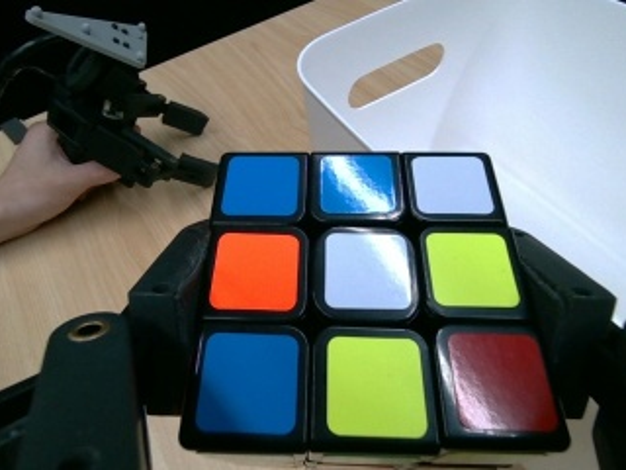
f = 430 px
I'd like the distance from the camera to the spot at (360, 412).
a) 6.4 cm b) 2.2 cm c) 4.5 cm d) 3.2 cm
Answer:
a) 6.4 cm
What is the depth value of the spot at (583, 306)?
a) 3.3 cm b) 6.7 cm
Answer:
b) 6.7 cm
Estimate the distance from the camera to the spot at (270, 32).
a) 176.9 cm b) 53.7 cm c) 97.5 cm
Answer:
b) 53.7 cm
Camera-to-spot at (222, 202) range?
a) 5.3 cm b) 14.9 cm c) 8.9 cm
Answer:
c) 8.9 cm
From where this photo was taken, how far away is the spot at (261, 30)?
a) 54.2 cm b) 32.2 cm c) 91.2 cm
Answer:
a) 54.2 cm
